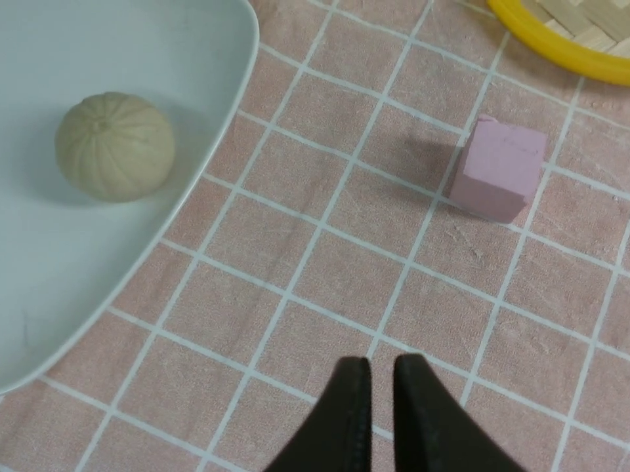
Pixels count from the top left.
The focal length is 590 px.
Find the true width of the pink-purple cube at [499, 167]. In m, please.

0.038 m

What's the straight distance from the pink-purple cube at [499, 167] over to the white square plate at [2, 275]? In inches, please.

9.5 in

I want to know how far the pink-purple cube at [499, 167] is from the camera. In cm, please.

27.6 cm

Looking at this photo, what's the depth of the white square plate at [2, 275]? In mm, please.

285 mm

